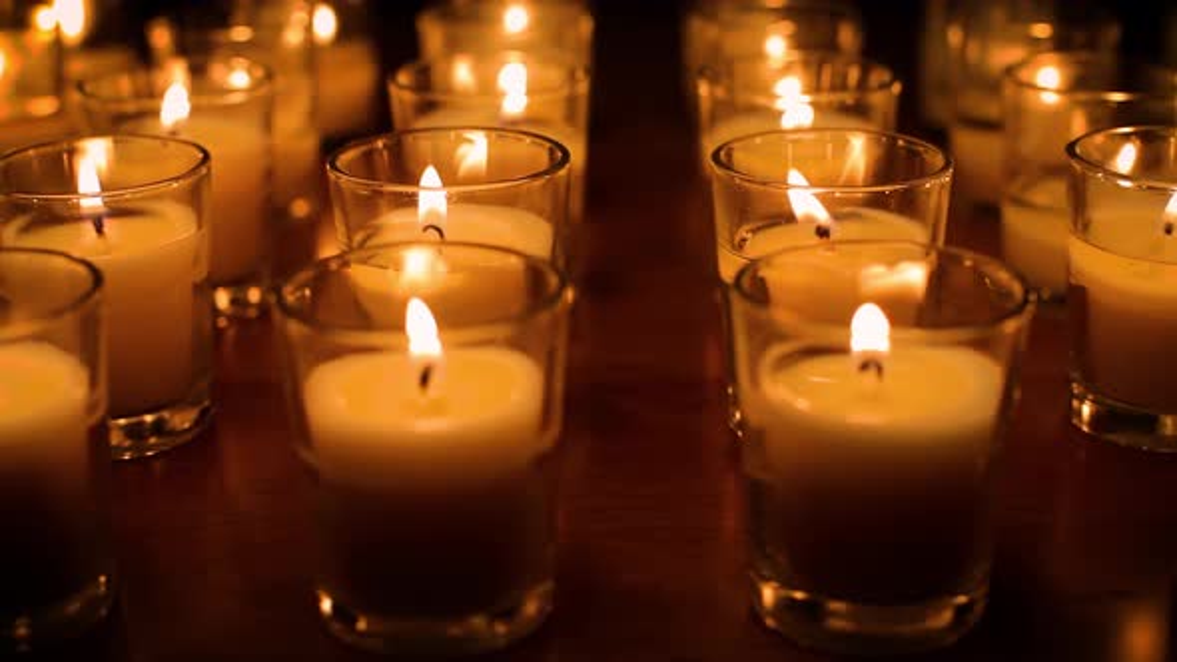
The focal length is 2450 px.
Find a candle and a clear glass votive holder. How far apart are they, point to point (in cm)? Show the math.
Candle: at (431, 475), depth: about 42.1 cm
Clear glass votive holder: at (429, 439), depth: about 41.9 cm
Offset across the image: about 0.6 cm
Depth offset = 42.1 - 41.9 = 0.2 cm
Total distance = sqrt(offset across the image^2 + depth offset^2) = sqrt(0.6^2 + 0.2^2) = 0.6 cm
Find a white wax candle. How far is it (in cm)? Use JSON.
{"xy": [878, 411], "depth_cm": 42.2}
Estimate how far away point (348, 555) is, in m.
0.427
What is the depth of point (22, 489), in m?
0.429
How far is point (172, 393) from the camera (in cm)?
51.3
